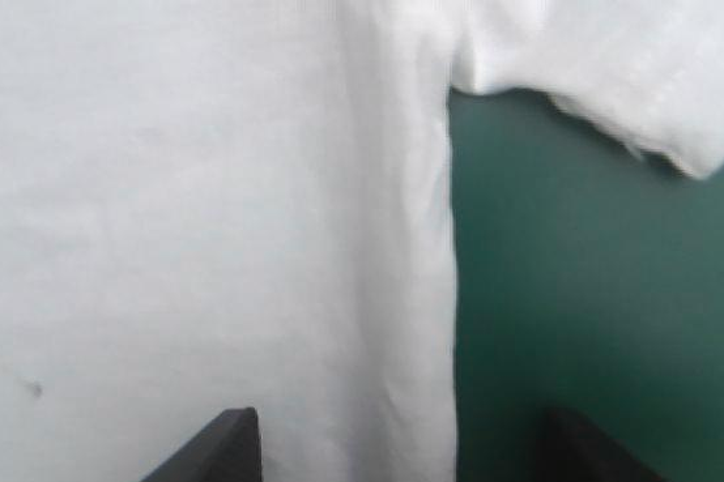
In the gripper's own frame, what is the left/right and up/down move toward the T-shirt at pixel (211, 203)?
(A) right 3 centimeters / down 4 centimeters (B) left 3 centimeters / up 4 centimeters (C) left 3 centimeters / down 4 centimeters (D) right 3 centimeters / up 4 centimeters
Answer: B
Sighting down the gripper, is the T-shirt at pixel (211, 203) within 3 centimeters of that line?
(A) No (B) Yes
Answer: A
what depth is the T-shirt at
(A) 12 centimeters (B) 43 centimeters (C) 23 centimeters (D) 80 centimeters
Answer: A
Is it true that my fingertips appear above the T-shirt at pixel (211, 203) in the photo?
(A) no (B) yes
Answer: A
